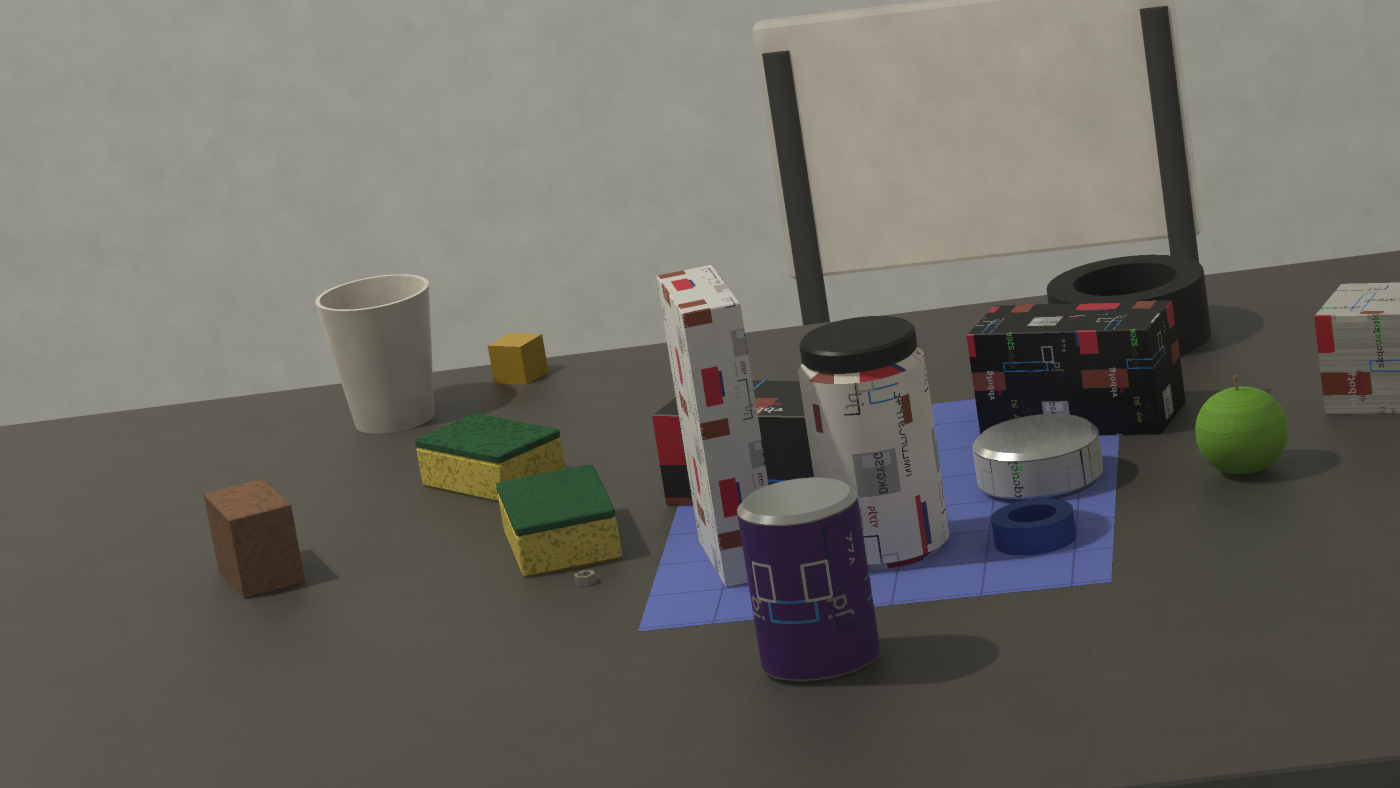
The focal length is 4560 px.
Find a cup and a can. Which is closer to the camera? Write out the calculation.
Cup: pixel (382, 349), depth ≈ 336.5 cm
Can: pixel (1038, 457), depth ≈ 302.0 cm
Depths: 302.0 < 336.5
Closer: can
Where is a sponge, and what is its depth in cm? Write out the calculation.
Position in the image: (486, 454)
Edges: (415, 443), (557, 470)
Apparent size = √((557 - 415)² + (470 - 443)²) = 145 px
Actual size ≈ 10.6 cm
Distance from the camera = focal length · actual size / apparent size = 4560 · 10.6 / 145 = 333.4 cm
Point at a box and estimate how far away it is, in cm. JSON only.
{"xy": [254, 538], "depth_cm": 308.1}
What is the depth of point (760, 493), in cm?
279.6
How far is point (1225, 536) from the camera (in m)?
2.918
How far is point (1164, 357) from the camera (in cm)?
313.5
